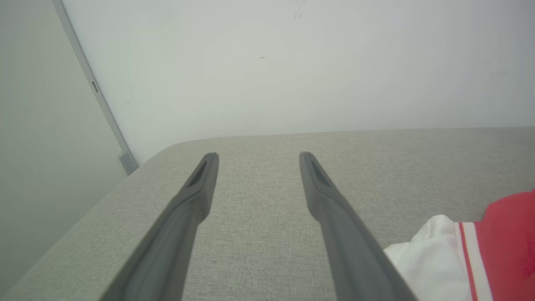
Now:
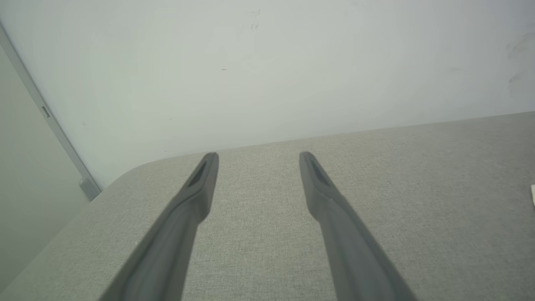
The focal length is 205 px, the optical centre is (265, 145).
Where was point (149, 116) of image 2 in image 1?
[187, 98]
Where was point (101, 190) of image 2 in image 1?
[137, 165]
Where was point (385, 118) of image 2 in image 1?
[423, 119]
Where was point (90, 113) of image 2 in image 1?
[134, 92]
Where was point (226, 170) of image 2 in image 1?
[262, 154]
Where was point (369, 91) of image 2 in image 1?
[409, 89]
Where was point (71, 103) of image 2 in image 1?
[118, 81]
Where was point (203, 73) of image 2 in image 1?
[243, 60]
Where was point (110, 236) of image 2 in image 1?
[156, 201]
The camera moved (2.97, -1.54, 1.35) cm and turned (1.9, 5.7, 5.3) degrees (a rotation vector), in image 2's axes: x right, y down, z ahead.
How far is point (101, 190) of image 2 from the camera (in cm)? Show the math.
In image 1: (137, 165)
Lens distortion: small
Corrected for the turn = (137, 165) rotated by (-1.9, -5.7, -5.3) degrees = (109, 187)
Parallax in x = 109 - 101 = 8 px, too small to triangulate
Depth by eye: about 81.6 cm
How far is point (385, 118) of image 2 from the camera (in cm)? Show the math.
In image 1: (423, 119)
Lens distortion: small
Corrected for the turn = (423, 119) rotated by (-1.9, -5.7, -5.3) degrees = (390, 115)
Parallax in x = 390 - 385 = 5 px, too small to triangulate
Depth by eye: about 63.5 cm
